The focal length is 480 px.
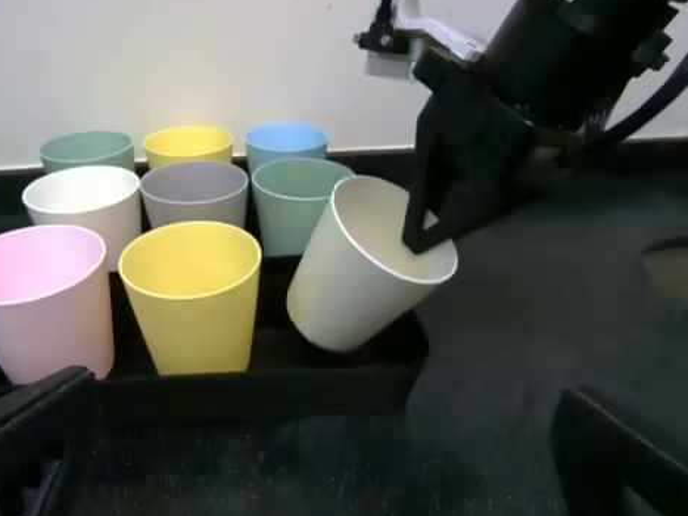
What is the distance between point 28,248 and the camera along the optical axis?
26.4cm

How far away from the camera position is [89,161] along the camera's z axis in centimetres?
35.4

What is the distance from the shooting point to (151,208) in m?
0.320

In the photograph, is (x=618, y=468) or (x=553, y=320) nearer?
(x=618, y=468)

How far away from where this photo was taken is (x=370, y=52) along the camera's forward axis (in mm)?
257

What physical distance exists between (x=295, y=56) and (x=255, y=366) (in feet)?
0.954

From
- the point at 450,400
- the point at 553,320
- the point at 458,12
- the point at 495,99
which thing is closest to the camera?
the point at 495,99

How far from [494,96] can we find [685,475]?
0.165 metres

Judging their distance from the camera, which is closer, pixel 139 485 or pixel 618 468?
pixel 618 468

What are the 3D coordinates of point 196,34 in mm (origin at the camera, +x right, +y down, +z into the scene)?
(-129, -195, 406)

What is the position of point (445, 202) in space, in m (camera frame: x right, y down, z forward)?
(0.048, -0.027, 0.236)

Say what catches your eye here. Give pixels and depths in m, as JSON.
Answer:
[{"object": "yellow cup", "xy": [190, 301], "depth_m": 0.223}, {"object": "tray", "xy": [208, 387], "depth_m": 0.253}, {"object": "white cup", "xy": [348, 294], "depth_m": 0.247}]

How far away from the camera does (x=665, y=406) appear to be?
30.6cm

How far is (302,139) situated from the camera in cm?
46.6

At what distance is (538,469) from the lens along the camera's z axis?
10.20 inches

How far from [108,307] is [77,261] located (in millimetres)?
36

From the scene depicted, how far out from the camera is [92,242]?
265 millimetres

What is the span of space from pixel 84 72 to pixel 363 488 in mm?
403
